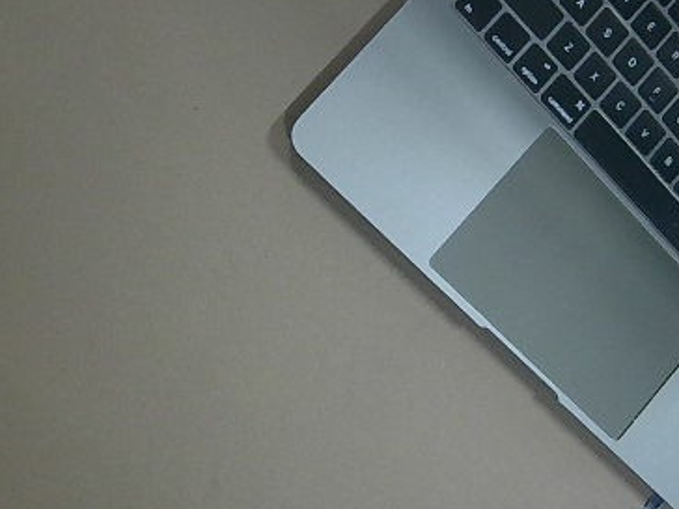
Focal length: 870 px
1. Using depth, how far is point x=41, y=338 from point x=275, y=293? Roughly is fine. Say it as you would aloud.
Nine centimetres.
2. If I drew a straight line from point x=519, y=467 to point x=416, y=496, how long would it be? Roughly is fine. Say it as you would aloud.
Five centimetres.
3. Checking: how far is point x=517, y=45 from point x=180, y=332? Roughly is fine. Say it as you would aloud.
Nineteen centimetres.
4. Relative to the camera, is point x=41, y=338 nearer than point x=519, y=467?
Yes.
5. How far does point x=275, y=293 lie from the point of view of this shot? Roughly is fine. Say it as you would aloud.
Thirty-eight centimetres.
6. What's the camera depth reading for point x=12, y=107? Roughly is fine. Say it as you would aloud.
Thirty-four centimetres.
